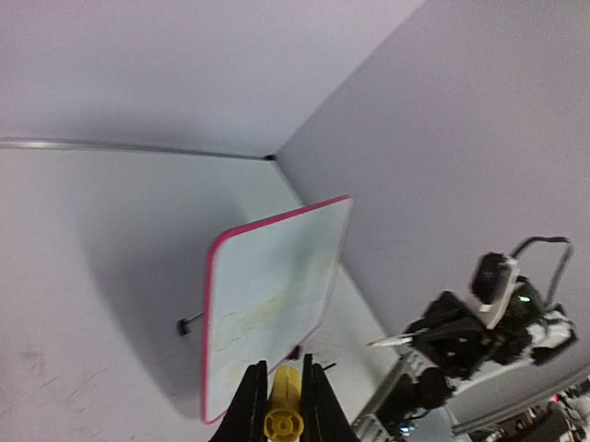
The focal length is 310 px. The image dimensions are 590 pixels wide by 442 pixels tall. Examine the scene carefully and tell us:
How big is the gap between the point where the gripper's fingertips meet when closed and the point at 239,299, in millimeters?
239

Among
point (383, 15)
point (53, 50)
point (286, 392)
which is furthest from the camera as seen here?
point (383, 15)

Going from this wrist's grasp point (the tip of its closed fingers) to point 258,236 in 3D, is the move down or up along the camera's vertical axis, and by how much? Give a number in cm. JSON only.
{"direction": "up", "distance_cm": 3.1}

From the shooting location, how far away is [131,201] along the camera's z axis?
55.8 centimetres

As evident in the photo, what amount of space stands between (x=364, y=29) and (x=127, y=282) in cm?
85.0

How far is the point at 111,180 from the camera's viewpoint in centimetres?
55.2

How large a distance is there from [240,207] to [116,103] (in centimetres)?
39.2

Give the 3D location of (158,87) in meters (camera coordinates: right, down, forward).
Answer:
(-0.268, -0.266, 0.579)

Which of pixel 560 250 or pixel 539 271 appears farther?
pixel 539 271

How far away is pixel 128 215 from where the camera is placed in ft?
1.749

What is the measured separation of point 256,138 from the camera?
927 mm

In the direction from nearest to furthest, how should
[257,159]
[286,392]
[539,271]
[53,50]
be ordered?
[286,392] < [53,50] < [539,271] < [257,159]

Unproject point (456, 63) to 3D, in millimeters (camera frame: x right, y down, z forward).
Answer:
(435, -391, 659)

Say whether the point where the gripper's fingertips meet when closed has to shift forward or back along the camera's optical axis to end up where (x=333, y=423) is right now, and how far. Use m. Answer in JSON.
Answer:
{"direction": "back", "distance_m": 0.032}

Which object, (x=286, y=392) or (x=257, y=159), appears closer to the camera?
(x=286, y=392)

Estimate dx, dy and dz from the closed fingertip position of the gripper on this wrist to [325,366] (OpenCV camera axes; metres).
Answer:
(0.082, 0.269, 0.521)

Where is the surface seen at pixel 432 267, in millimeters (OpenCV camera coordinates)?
(377, 134, 747)

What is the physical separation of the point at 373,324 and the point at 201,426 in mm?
596

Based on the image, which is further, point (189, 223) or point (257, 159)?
point (257, 159)

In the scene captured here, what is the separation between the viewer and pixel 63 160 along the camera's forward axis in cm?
49.3

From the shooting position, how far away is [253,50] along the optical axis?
63.6 cm

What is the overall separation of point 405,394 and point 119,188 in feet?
2.483

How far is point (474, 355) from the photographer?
29.3cm

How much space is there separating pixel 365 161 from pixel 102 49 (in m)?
0.686

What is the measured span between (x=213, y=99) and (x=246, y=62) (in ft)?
0.397

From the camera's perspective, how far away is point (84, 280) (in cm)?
39.8

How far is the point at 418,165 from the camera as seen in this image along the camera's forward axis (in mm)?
751
